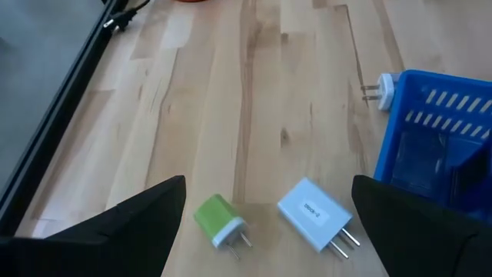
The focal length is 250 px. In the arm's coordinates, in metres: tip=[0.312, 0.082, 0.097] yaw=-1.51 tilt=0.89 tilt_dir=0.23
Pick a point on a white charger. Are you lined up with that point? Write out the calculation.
White charger: pixel (313, 211)
Spot straight below the gripper: (289, 230)
Error right in the picture ≈ 0.021 m
Error up in the picture ≈ 0.009 m
Picture right, in the arm's axes = (cos(yaw), sin(yaw)) = (cos(-1.51), sin(-1.51)) = (0.061, -0.998)
Picture up, in the arm's axes = (-sin(yaw), cos(yaw)) = (0.998, 0.061)
Move = error right × picture right + error up × picture up = 0.021 × (0.061, -0.998) + 0.009 × (0.998, 0.061) = (0.010, -0.020) m
Goal = tip + move = (0.312, 0.082) + (0.010, -0.020) = (0.322, 0.062) m
Distance to move = √(0.010² + (-0.020)²) = 0.022 m
Lined up (within 0.02 m)? 0.022 ≥ 0.02, so no
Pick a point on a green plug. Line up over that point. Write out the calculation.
Green plug: pixel (219, 220)
Spot straight below the gripper: (289, 230)
Error right in the picture ≈ -0.052 m
Error up in the picture ≈ 0.005 m
Picture right, in the arm's axes = (cos(yaw), sin(yaw)) = (cos(-1.51), sin(-1.51)) = (0.061, -0.998)
Picture up, in the arm's axes = (-sin(yaw), cos(yaw)) = (0.998, 0.061)
Move = error right × picture right + error up × picture up = -0.052 × (0.061, -0.998) + 0.005 × (0.998, 0.061) = (0.002, 0.052) m
Goal = tip + move = (0.312, 0.082) + (0.002, 0.052) = (0.314, 0.134) m
Distance to move = √(0.002² + 0.052²) = 0.052 m
Lined up before moving (within 0.02 m)? 0.052 ≥ 0.02, so no
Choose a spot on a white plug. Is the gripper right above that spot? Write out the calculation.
White plug: pixel (385, 88)
Spot straight below the gripper: (289, 230)
Error right in the picture ≈ 0.098 m
Error up in the picture ≈ 0.114 m
Picture right, in the arm's axes = (cos(yaw), sin(yaw)) = (cos(-1.51), sin(-1.51)) = (0.061, -0.998)
Picture up, in the arm's axes = (-sin(yaw), cos(yaw)) = (0.998, 0.061)
Move = error right × picture right + error up × picture up = 0.098 × (0.061, -0.998) + 0.114 × (0.998, 0.061) = (0.120, -0.091) m
Goal = tip + move = (0.312, 0.082) + (0.120, -0.091) = (0.432, -0.009) m
Distance to move = √(0.120² + (-0.091)²) = 0.151 m
Lined up (within 0.02 m)? 0.151 ≥ 0.02, so no
